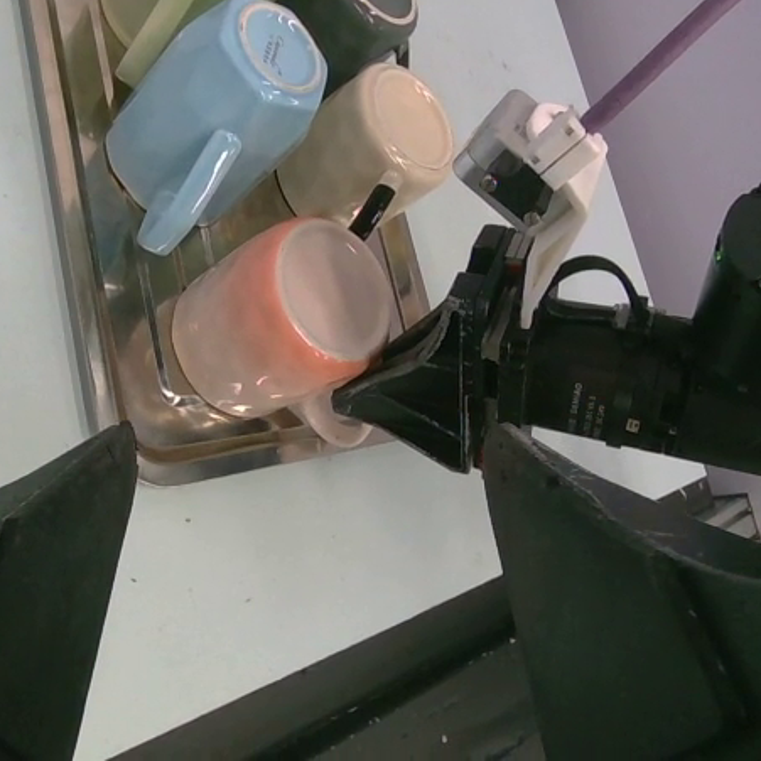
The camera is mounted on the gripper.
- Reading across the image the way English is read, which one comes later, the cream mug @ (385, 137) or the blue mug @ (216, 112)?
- The cream mug.
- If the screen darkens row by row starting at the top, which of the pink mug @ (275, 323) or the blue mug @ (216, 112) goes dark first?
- The blue mug.
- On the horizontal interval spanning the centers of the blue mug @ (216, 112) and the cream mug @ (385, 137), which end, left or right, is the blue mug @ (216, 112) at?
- Left.
